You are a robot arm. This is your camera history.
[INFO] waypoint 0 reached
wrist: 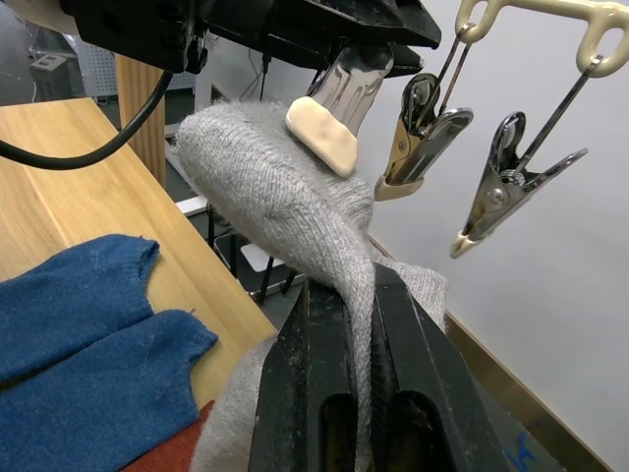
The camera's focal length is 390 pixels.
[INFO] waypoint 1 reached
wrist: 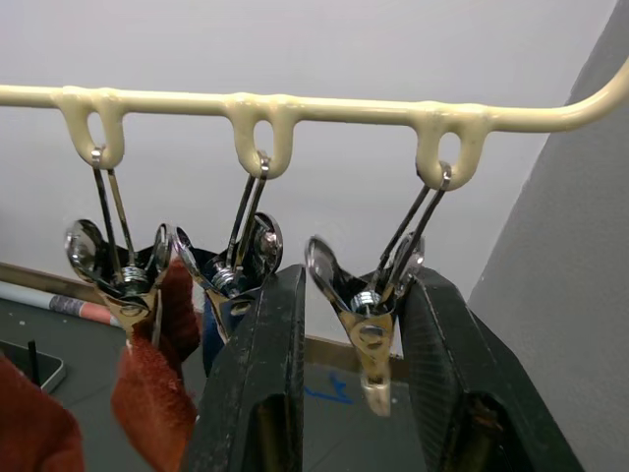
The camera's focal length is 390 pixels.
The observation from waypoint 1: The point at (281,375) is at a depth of 64mm.
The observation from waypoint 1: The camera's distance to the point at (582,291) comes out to 602mm.
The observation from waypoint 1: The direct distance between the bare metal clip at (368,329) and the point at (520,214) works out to 774mm.
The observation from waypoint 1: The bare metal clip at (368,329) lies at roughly 95mm from the camera.
